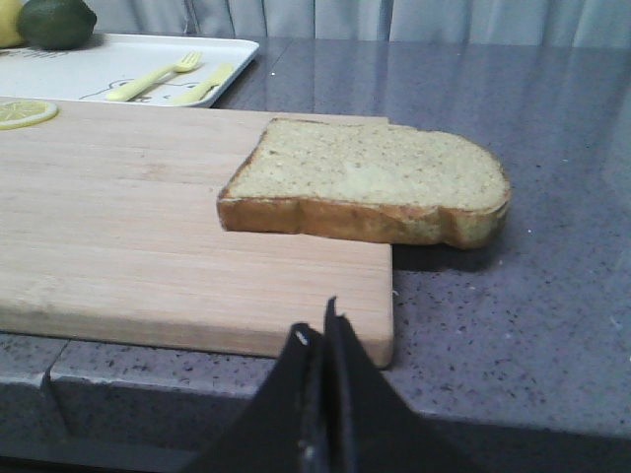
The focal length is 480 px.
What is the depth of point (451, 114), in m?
0.442
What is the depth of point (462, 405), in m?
0.175
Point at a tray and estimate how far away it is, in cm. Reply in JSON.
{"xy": [77, 74], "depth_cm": 51.5}
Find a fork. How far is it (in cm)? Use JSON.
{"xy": [121, 94], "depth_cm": 44.1}
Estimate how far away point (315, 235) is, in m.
0.240
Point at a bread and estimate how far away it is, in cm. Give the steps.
Pixel: (380, 182)
Edges: (236, 171), (509, 193)
Apparent size = sqrt((509 - 236)^2 + (193 - 171)^2) = 274 px
Actual size ≈ 14.0 cm
Depth = focal length * actual size / apparent size = 480 * 14.0 / 274 = 24.5 cm
